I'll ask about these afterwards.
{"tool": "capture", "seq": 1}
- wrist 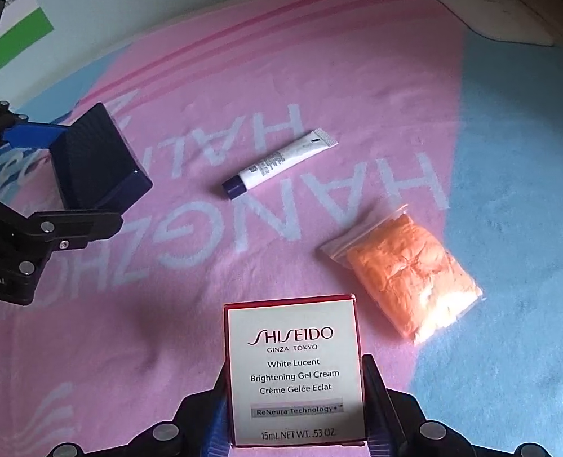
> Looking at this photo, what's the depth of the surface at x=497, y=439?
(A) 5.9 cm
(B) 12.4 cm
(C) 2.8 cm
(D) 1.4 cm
(B) 12.4 cm
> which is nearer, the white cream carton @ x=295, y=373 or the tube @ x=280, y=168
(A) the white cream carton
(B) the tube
(A) the white cream carton
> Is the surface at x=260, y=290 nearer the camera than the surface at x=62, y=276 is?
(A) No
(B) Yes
(B) Yes
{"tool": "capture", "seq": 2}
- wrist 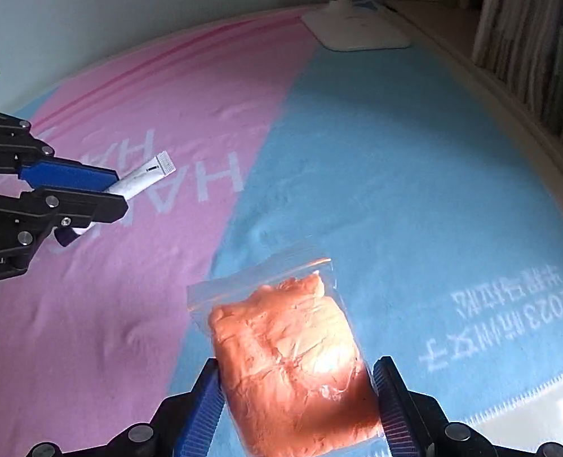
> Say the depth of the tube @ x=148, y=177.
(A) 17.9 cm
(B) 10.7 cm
(A) 17.9 cm
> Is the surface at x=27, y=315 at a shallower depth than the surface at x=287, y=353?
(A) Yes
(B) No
(B) No
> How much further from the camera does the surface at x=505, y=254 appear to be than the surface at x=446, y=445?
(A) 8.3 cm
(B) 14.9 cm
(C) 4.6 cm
(B) 14.9 cm
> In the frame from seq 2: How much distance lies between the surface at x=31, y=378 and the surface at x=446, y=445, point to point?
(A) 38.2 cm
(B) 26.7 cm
(B) 26.7 cm
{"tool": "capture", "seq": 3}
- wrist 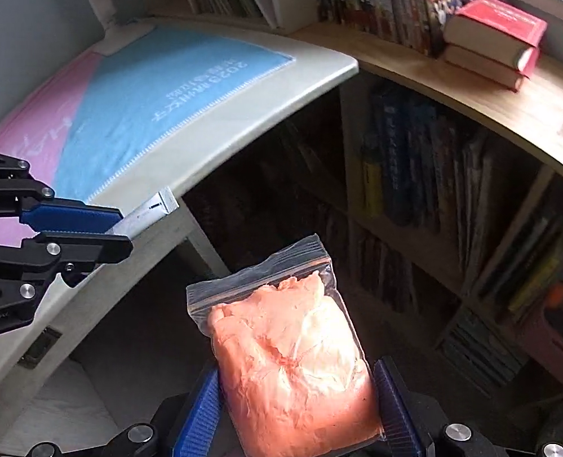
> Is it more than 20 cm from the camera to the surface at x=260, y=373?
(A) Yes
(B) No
(B) No
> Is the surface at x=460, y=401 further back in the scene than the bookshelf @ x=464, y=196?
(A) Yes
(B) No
(A) Yes
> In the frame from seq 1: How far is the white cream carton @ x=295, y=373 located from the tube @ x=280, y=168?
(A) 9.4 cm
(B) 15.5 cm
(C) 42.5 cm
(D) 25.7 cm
(B) 15.5 cm
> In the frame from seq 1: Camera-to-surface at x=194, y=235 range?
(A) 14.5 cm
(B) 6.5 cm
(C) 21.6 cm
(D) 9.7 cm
(C) 21.6 cm
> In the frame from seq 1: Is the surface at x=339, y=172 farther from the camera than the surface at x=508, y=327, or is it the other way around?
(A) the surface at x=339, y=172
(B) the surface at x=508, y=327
(A) the surface at x=339, y=172
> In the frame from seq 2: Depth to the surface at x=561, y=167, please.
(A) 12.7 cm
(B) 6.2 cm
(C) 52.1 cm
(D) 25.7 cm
(D) 25.7 cm
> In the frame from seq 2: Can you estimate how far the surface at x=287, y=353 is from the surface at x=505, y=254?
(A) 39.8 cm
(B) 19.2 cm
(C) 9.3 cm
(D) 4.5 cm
(B) 19.2 cm
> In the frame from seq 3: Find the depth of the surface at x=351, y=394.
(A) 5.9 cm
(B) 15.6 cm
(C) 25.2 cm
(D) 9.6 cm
(D) 9.6 cm
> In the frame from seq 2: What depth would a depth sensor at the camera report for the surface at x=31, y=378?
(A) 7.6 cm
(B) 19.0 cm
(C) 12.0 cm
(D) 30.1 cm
(B) 19.0 cm
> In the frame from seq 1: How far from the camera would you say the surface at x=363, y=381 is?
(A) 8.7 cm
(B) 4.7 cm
(A) 8.7 cm
